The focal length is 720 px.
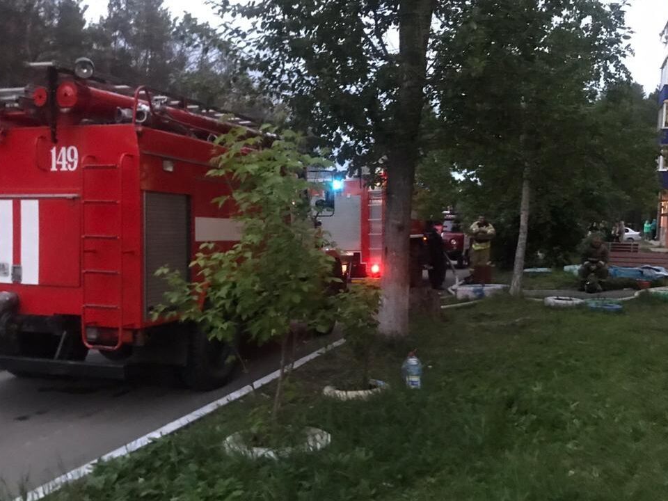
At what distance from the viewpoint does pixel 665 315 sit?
10.3 m

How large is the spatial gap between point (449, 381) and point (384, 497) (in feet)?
8.75

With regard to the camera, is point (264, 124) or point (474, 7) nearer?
point (264, 124)

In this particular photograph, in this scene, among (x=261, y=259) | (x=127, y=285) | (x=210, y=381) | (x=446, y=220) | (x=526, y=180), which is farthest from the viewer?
(x=446, y=220)

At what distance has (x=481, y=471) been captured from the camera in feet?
15.0

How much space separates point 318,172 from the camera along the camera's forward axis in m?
8.01

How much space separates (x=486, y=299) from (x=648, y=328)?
3.81m

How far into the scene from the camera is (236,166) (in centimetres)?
506

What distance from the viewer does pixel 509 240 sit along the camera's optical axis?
61.8ft

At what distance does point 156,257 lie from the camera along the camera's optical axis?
21.0 ft

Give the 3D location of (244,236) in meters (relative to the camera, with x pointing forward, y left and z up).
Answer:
(4.97, 0.62, 0.09)

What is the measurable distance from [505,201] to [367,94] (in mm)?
10152

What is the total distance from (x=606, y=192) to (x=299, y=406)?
13.3 m

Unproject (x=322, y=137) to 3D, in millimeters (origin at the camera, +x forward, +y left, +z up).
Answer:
(8030, 129, 1264)

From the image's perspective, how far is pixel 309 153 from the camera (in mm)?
7590

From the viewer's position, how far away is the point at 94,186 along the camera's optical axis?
6.15 meters

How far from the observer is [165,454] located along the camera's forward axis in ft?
16.1

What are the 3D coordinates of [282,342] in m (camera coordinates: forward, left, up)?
(5.37, 0.38, -0.69)

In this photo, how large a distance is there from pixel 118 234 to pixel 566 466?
3.94 meters

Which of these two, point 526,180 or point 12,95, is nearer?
point 12,95

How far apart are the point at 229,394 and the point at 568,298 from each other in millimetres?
6924

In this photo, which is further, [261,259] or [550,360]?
[550,360]

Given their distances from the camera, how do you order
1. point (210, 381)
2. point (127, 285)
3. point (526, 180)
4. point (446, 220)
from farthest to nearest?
1. point (446, 220)
2. point (526, 180)
3. point (210, 381)
4. point (127, 285)
